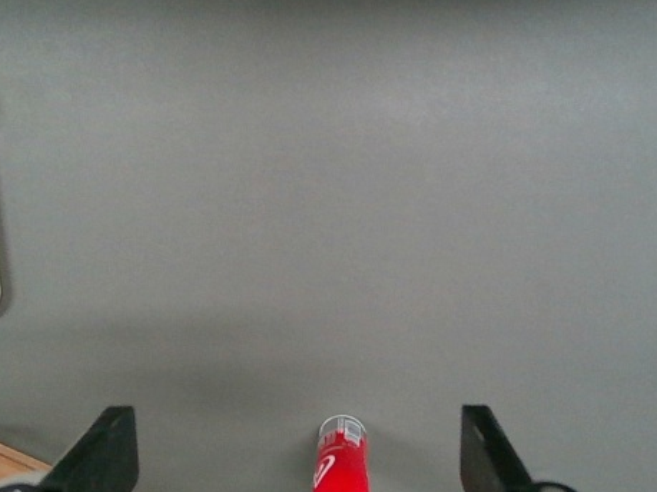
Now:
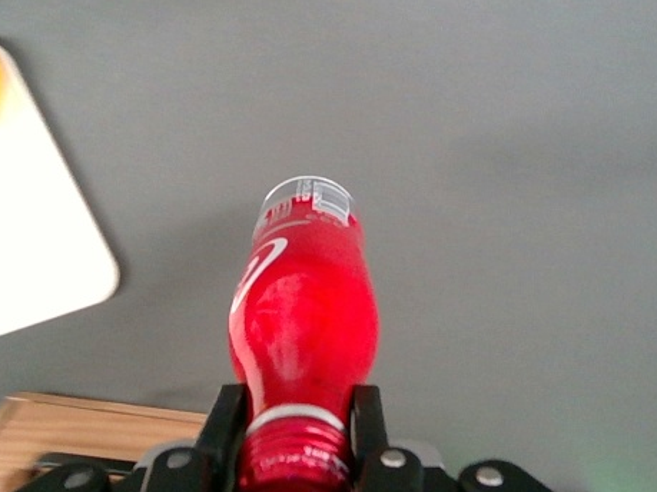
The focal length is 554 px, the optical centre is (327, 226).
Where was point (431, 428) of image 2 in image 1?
out of view
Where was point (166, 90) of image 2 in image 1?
[90, 156]
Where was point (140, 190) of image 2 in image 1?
[43, 233]
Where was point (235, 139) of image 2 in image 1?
[135, 210]
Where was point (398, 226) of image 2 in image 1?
[259, 325]
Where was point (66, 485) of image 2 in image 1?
on the gripper
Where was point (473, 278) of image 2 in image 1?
[318, 393]
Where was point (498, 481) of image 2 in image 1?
on the gripper
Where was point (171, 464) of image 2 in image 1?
on the gripper
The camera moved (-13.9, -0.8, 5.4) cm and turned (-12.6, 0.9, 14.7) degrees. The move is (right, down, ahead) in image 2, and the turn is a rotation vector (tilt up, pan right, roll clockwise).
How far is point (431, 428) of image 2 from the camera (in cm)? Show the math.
Same point in image 1: out of view, so can't triangulate
Depth ≈ 62.0 cm
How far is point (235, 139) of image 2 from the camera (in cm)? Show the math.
Same point in image 1: (135, 210)
Lens distortion: small
Corrected for the turn = (135, 210) rotated by (12.6, -0.9, -14.7) degrees = (108, 139)
Disparity in x = 108 − 235 = -127 px
Pixels from centre = 108 − 327 = -219 px
Depth = (focal length × move right − pixels from centre × move ahead) / disparity = (554 × (-13.9) − (-219) × 5.4) / (-127) = (-7700.6 − (-1182.6)) / (-127) = -6518 / (-127) = 51.3 cm
